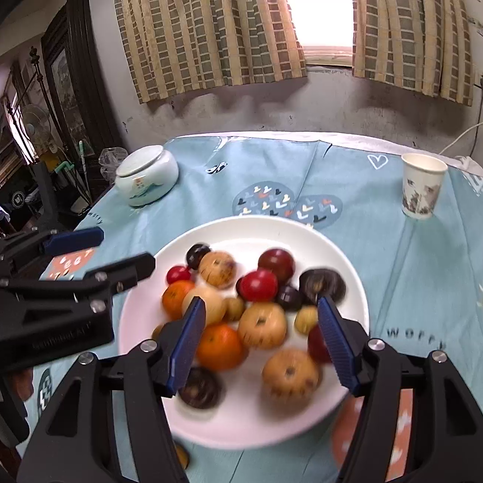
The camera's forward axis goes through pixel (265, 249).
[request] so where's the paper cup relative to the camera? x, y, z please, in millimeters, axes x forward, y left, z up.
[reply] [231, -207, 91]
